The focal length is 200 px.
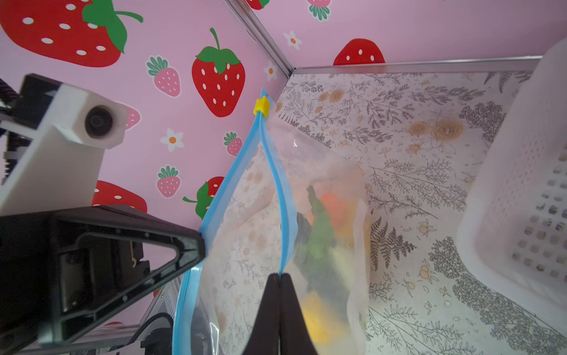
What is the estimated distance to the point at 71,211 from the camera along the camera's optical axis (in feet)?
0.377

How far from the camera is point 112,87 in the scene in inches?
18.77

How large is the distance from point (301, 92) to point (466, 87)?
1.279ft

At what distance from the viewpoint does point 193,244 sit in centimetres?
12.3

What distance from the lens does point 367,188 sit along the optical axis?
386mm

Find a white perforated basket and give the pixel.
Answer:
(521,200)

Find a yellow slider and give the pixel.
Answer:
[262,105]

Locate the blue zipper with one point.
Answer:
(278, 184)

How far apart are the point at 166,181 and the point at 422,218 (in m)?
0.653

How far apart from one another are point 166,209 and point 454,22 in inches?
31.78

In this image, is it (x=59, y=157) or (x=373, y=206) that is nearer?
(x=59, y=157)

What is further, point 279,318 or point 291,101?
point 291,101

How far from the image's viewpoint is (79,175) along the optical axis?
0.452ft

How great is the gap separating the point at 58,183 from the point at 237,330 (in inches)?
17.88

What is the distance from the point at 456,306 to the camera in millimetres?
257

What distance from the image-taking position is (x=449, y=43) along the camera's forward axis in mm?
369

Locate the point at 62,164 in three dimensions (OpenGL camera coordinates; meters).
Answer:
(-0.139, 0.005, -0.127)

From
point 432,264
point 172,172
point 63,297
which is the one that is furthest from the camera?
point 172,172

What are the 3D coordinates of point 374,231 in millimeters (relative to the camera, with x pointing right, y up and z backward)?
(165, -97, -349)

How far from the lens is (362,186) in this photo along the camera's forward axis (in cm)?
39.2
